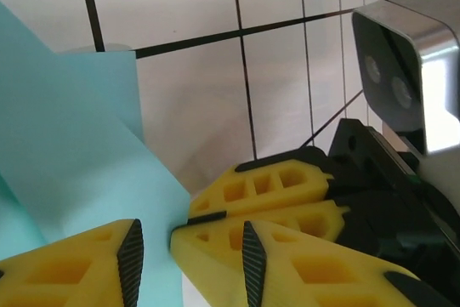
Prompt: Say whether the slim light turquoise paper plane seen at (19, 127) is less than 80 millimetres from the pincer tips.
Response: yes

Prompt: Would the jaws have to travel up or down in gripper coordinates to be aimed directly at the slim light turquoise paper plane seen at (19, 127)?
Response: up

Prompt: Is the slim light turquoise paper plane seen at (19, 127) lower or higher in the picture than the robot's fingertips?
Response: higher

